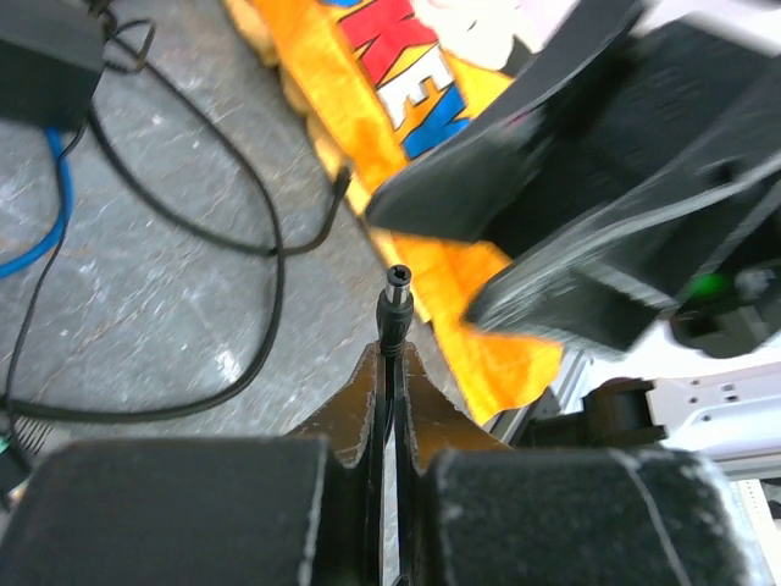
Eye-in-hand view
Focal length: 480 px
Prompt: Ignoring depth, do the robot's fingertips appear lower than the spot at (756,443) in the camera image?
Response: No.

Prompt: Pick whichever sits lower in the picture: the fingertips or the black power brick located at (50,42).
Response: In the picture, the fingertips appear lower than the black power brick located at (50,42).

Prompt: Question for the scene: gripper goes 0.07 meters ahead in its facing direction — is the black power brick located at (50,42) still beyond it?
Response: Yes

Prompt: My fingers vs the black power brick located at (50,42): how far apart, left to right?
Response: Estimate: 6.4 inches left.

